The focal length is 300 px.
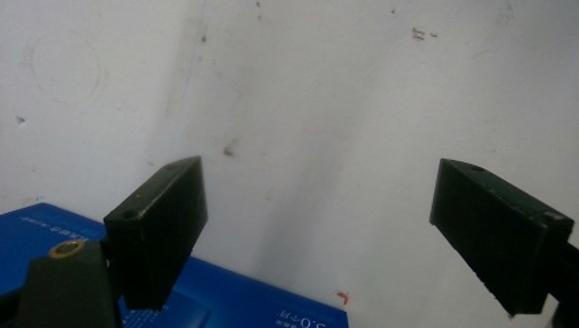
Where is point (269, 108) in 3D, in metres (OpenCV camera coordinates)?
(-0.013, -0.037, 0.199)

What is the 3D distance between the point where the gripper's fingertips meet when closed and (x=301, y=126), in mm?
92

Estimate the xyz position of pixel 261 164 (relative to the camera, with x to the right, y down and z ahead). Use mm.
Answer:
(-20, 0, 206)

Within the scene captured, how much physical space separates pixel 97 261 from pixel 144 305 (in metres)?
0.020

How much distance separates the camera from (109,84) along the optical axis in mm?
204

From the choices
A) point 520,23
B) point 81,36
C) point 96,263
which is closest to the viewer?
point 96,263

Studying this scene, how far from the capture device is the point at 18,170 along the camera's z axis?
22.0 cm

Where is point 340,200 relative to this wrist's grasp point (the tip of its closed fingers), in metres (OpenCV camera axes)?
(0.026, 0.017, 0.092)

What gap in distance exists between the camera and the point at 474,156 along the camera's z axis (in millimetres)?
194

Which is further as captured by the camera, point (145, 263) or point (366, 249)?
point (366, 249)

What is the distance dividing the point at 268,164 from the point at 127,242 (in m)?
0.139

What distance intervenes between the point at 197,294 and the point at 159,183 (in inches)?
5.25

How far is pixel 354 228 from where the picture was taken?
20.9 centimetres

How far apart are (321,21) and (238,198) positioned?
0.130 metres

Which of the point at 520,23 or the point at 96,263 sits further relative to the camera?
the point at 520,23

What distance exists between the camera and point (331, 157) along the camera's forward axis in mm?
201

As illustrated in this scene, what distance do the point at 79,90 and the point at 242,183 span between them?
0.131m

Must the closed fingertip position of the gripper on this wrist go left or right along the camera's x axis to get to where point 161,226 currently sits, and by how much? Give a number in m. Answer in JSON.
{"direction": "left", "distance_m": 0.043}

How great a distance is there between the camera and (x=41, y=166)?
218mm

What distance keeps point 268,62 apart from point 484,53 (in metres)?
0.135

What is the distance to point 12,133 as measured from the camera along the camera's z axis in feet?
0.707

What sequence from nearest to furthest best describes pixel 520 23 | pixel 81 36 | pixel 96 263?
pixel 96 263 < pixel 520 23 < pixel 81 36

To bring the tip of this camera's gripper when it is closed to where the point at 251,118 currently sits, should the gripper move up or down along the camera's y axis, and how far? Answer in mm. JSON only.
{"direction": "up", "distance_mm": 39}

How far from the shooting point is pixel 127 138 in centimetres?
21.0

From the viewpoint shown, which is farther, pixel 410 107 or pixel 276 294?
pixel 276 294

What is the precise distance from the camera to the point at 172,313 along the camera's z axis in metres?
0.170

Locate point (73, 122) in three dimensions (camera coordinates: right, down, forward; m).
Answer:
(-0.155, -0.030, 0.211)
